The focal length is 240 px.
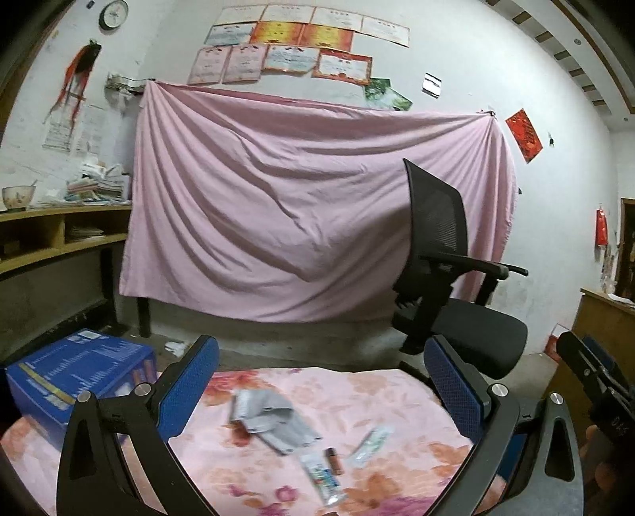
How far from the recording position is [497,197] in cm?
97.2

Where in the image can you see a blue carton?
[76, 369]

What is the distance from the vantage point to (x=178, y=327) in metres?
1.108

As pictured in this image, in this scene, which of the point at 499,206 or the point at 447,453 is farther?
the point at 499,206

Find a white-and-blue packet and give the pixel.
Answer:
(323, 482)

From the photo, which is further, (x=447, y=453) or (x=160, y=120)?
(x=160, y=120)

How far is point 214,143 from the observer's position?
886 millimetres

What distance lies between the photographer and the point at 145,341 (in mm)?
1030

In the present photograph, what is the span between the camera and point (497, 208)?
0.978 m

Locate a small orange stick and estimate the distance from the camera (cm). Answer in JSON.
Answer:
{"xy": [334, 461], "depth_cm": 20.5}

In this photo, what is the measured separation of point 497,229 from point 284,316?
1.138 meters

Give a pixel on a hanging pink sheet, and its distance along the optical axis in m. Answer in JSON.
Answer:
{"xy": [297, 206], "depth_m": 0.991}

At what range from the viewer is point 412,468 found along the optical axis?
0.188m

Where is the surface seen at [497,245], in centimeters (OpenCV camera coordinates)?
(90.3, -11.3, 98.4)

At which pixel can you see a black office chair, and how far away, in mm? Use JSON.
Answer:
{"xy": [448, 286], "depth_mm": 527}

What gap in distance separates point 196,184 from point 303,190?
1.523 ft

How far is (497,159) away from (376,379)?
1.282 metres

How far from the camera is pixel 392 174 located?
1001 millimetres

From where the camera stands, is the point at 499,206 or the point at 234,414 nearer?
the point at 234,414

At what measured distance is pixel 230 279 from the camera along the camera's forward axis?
0.989m

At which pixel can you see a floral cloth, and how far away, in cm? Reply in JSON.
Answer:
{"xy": [397, 400], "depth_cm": 30.9}

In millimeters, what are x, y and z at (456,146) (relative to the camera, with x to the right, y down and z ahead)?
(708, -625, 993)

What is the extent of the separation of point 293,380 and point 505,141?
147.3cm
